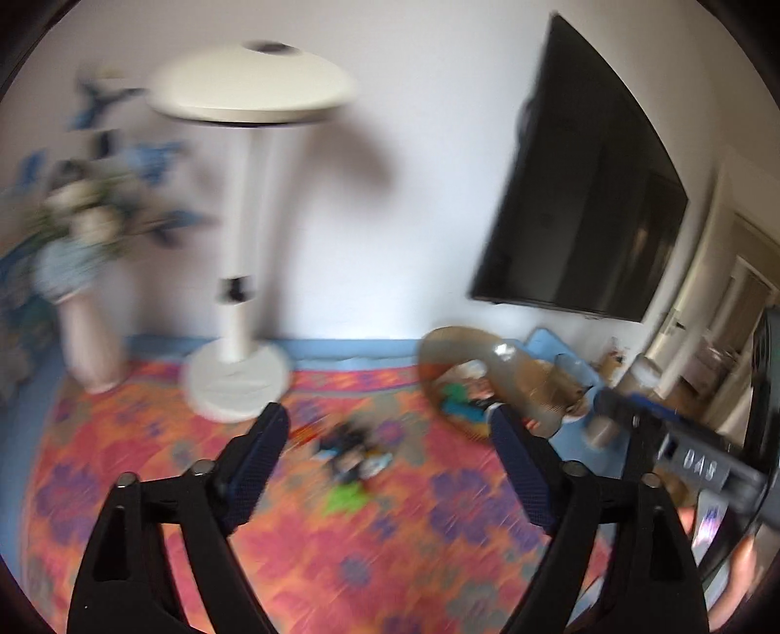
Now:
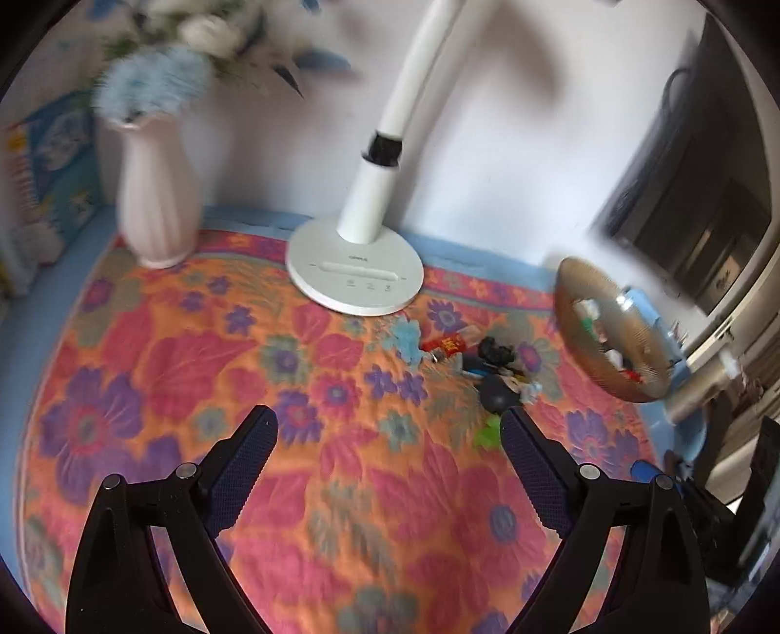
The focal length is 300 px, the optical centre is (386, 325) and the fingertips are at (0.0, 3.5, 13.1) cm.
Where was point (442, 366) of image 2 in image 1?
[298, 453]
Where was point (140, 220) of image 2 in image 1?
[80, 360]
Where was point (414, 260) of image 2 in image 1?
[277, 369]
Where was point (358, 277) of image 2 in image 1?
[236, 389]
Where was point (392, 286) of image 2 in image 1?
[262, 392]
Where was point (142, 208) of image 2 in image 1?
[81, 351]
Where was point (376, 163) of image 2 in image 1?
[229, 300]
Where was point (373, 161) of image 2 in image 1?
[227, 298]
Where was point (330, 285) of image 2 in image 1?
[216, 397]
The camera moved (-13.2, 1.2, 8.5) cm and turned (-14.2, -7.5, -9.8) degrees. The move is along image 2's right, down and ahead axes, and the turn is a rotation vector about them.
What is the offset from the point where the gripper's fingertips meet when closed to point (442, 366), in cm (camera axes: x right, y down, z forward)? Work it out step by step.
Match in image 1: (298, 453)
Lens distortion: too large to triangulate
Depth by eye: about 28.5 cm
Right of the camera = (x - centre x) * depth / focal length = (442 - 386) * 28.5 / 300 = 5.3 cm
Down from the camera = (y - centre y) * depth / focal length = (366 - 325) * 28.5 / 300 = 3.9 cm
From the fingertips = (right, down, depth) - fingertips = (5.3, 3.9, 28.5) - (0.0, 3.5, 13.1) = (5.3, 0.4, 15.4) cm
Between the fingers? no
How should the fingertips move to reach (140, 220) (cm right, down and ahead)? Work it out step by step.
Match in image 1: (80, 360)
Lens distortion: too large to triangulate
Depth by eye: about 19.3 cm
Right of the camera: about -22.6 cm
Down from the camera: about -9.7 cm
From the fingertips = (right, down, depth) - fingertips = (-22.6, -9.7, 19.3) - (0.0, 3.5, 13.1) = (-22.6, -13.2, 6.2) cm
Between the fingers? no
